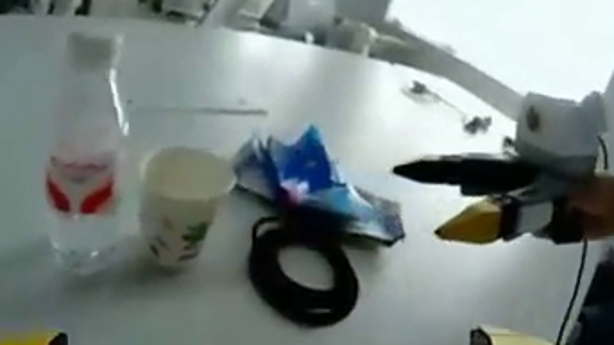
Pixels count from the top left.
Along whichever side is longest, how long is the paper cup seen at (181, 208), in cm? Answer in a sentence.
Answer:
Judging from the image, the paper cup seen at (181, 208) is about 9.2 cm long.
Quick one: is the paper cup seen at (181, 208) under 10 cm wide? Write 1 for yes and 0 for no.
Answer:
1
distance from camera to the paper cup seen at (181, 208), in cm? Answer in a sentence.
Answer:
The paper cup seen at (181, 208) is at a depth of 25.5 cm.
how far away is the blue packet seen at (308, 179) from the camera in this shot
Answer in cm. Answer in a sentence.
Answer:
The blue packet seen at (308, 179) is at a depth of 43.1 cm.
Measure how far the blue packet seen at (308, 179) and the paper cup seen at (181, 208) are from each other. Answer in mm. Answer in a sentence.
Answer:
A straight line from the blue packet seen at (308, 179) to the paper cup seen at (181, 208) would be 208 mm long.
